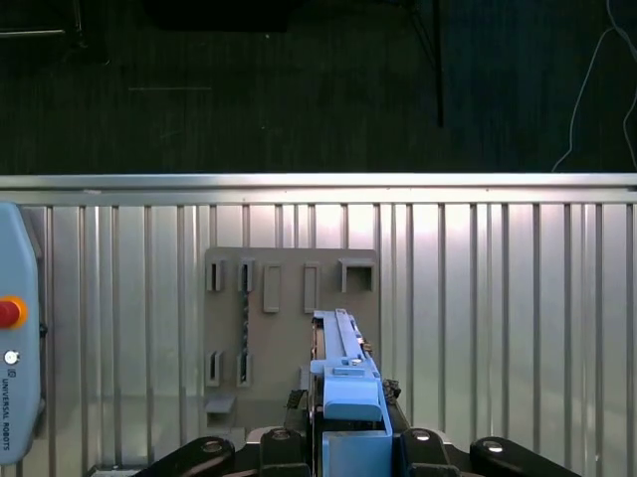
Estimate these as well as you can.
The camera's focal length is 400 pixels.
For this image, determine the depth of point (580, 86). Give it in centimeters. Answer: Roughly 133 centimeters.
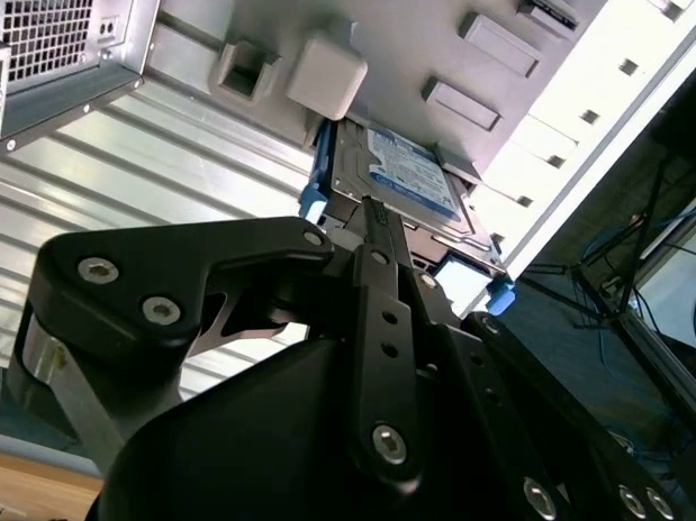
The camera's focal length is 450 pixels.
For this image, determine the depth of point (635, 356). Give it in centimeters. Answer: Roughly 105 centimeters.
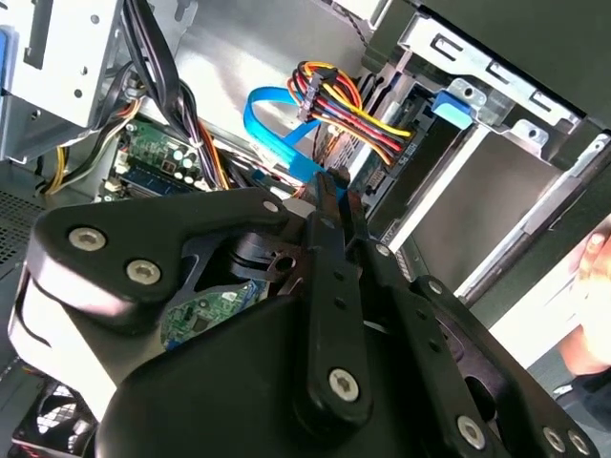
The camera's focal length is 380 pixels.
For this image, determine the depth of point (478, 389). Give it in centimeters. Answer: Roughly 10 centimeters.
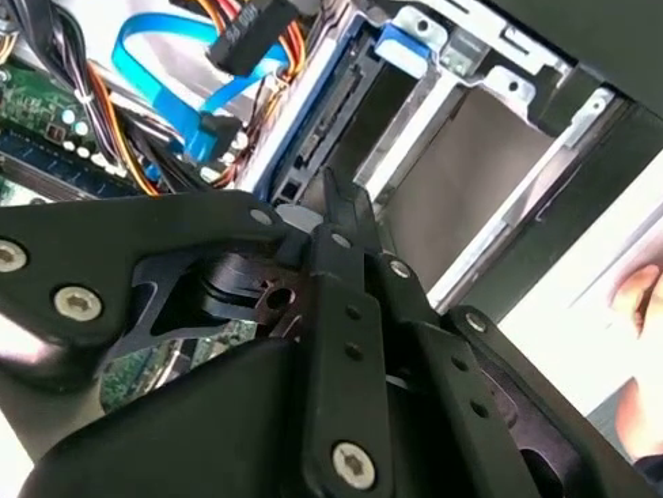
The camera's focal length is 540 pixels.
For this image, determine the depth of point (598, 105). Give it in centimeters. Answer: Roughly 17 centimeters.
